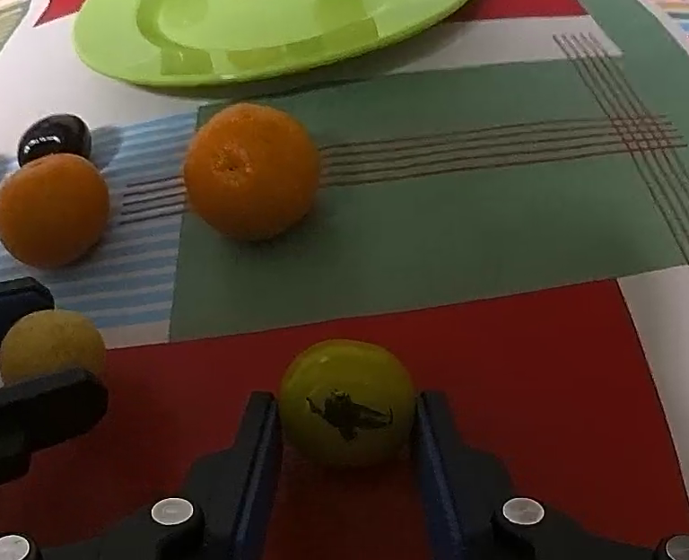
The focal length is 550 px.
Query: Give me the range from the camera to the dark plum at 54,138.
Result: 0.184 m
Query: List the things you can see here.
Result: There are two orange fruits, a yellow-green round fruit or vegetable, a yellowish round item, a shiny dark round item, a green plate, a patterned cloth and dark gripper parts.
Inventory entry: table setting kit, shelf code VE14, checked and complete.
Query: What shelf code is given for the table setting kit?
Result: The shelf code is VE14.
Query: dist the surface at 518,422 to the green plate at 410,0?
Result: 0.187 m
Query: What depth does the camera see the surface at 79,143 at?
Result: 0.189 m
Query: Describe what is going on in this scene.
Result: A dark gripper is holding a round yellow-green fruit or vegetable over a colourful patterned cloth. Two orange fruits and a shiny dark round item sit further back, near a bright green plate. At the left, another dark gripper part is next to a round yellowish item.
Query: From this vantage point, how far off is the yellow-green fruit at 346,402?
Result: 0.107 m
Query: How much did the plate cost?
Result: Can't tell from the photo.
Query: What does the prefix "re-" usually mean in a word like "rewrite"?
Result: It usually means "again", so to rewrite is to write something again.
